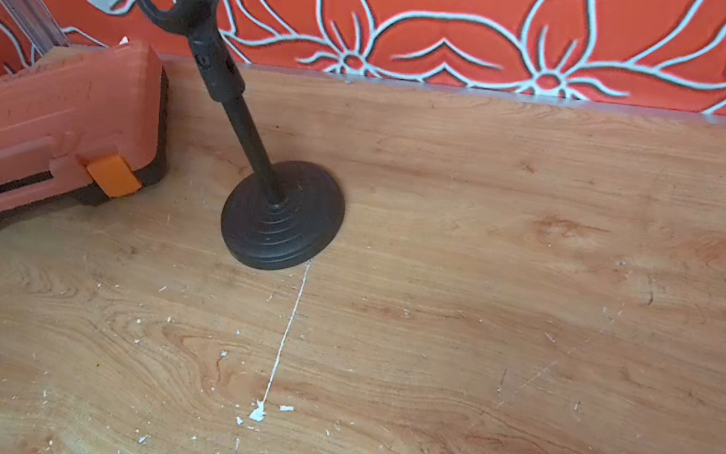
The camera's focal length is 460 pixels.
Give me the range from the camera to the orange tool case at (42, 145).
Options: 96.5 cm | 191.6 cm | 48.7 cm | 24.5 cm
48.7 cm
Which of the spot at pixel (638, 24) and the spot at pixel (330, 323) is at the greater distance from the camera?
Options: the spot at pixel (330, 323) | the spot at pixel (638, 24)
the spot at pixel (638, 24)
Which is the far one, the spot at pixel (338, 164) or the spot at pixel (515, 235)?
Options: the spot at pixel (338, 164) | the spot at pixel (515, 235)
the spot at pixel (338, 164)
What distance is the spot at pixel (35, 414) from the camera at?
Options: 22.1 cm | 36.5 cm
36.5 cm
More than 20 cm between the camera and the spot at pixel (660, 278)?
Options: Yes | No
Yes
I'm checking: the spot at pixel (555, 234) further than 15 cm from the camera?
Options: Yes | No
Yes
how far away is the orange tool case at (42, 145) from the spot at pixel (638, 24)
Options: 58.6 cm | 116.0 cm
58.6 cm
